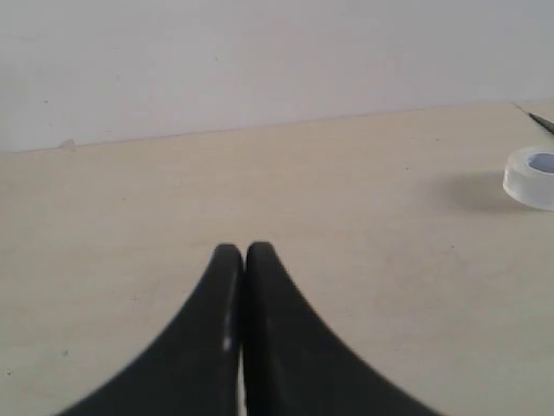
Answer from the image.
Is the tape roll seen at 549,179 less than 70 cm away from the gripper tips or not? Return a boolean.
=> true
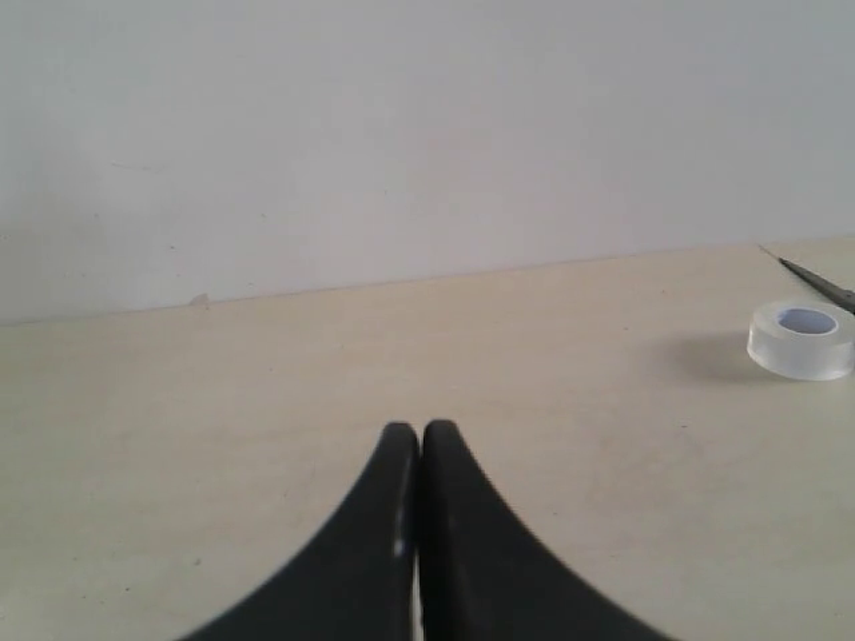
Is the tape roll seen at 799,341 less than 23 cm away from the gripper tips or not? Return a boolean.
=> false
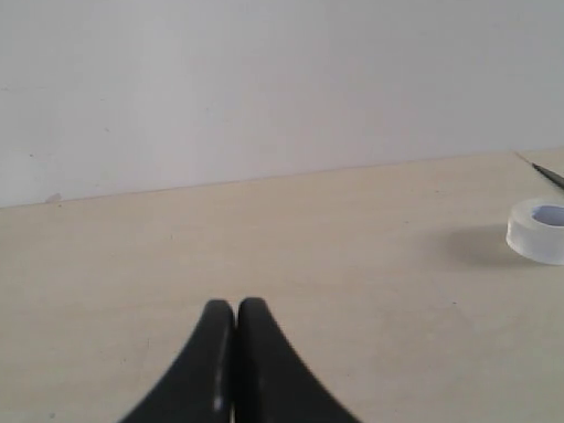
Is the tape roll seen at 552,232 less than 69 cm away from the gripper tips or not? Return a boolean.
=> true
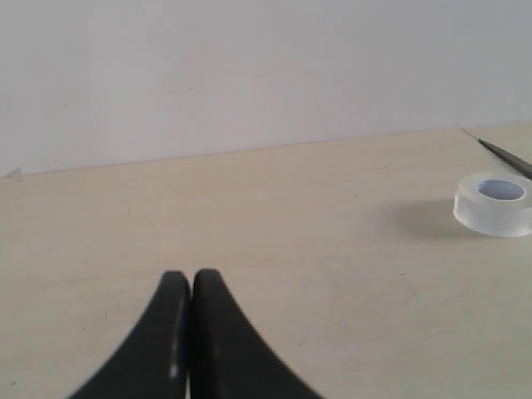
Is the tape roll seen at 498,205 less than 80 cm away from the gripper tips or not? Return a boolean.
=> true
